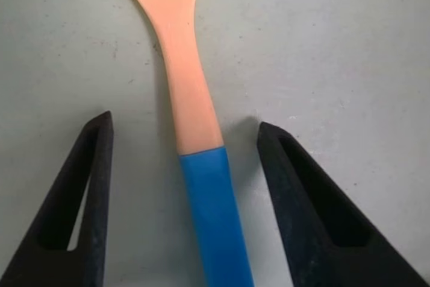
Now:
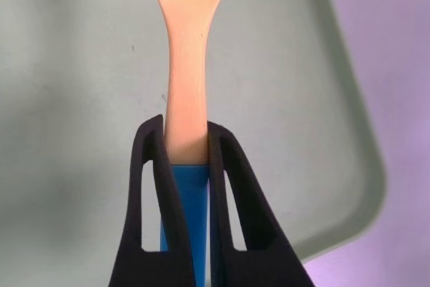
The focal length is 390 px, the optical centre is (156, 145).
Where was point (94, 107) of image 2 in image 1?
[29, 63]
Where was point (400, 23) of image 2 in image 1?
out of view
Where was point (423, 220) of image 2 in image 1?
out of view
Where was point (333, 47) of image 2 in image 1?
out of view
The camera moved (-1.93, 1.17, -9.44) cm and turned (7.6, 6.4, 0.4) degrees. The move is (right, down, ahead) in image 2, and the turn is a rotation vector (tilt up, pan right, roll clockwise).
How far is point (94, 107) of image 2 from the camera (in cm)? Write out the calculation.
In image 1: (29, 63)
Lens distortion: small
With the camera's turn undone = (29, 63) rotated by (-7.6, -6.4, -0.4) degrees = (-19, 115)
Shift in x = -19 - 94 = -113 px
Pixels from centre = -19 - 156 = -175 px
Depth = (focal length * move right - pixels from centre * move ahead) / shift = (390 * (-1.93) - (-175) * (-9.44)) / (-113) = (-752.7 - 1652) / (-113) = -2404.7 / (-113) = 21.3 cm
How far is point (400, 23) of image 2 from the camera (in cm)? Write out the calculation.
In image 1: out of view, so can't triangulate
Estimated depth ≈ 24.4 cm
